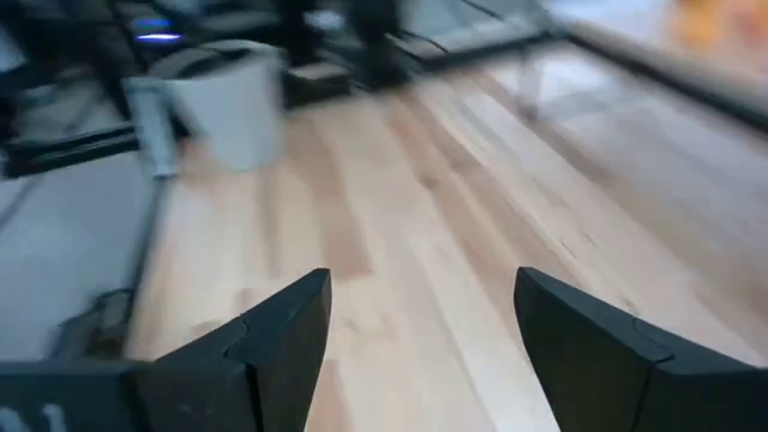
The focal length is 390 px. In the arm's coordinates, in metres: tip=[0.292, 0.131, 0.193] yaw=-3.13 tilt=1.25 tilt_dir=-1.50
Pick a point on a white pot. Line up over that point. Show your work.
White pot: pixel (234, 102)
Going straight down, the gripper lands: below the image
Error right in the image ≈ -0.217 m
Error up in the image ≈ 0.388 m
Image right, in the arm's axes = (cos(yaw), sin(yaw)) = (cos(-3.13), sin(-3.13)) = (-1.000, -0.012)
Image up, in the arm's axes = (-sin(yaw), cos(yaw)) = (0.012, -1.000)
Move = error right · image right + error up · image up = -0.217 · (-1.000, -0.012) + 0.388 · (0.012, -1.000) = (0.222, -0.385) m
Target = tip + move = (0.292, 0.131) + (0.222, -0.385) = (0.514, -0.254) m
Length of the move = √(0.222² + (-0.385)²) = 0.444 m
Already lined up (within 0.02 m)? 0.444 ≥ 0.02, so no
